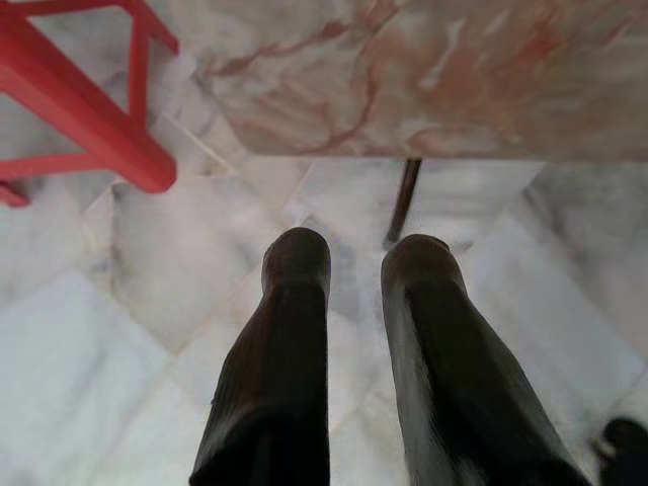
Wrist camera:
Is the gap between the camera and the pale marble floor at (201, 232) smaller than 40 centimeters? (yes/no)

no

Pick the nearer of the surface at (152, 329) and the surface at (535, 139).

the surface at (535, 139)

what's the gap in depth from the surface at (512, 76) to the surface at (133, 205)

41.8 centimeters

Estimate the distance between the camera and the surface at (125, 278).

71.7 centimeters

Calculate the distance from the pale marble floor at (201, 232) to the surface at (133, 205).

14.7 centimeters

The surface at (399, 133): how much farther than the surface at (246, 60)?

8.9 centimeters

